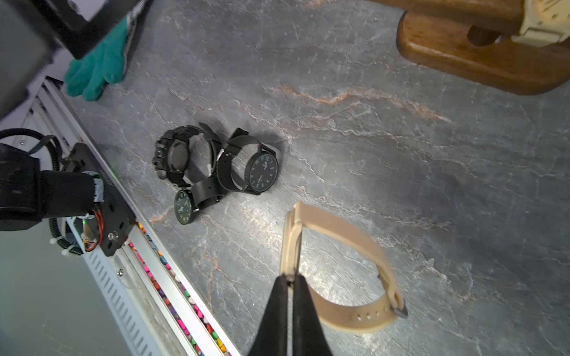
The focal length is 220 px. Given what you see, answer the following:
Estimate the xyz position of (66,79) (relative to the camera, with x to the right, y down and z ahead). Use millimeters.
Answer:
(-380, -159, 375)

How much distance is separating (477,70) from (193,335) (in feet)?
1.26

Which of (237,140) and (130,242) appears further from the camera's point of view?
(130,242)

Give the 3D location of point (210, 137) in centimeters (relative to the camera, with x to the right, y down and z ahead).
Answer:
(-8.5, -4.4, 25.2)

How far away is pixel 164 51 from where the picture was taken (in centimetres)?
32.7

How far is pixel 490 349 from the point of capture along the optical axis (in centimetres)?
16.8

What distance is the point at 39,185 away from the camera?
271 mm

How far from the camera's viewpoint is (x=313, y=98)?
233 millimetres

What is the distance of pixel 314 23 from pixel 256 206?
0.20 m

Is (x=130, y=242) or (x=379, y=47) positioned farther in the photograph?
(x=130, y=242)

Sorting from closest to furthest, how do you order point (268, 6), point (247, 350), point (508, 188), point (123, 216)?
1. point (508, 188)
2. point (247, 350)
3. point (268, 6)
4. point (123, 216)

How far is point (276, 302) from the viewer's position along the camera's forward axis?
82 millimetres

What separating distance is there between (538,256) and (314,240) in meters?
0.17

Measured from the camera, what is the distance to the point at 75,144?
379mm

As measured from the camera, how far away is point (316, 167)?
8.90 inches

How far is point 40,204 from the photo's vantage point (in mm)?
270

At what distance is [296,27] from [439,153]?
0.20 m
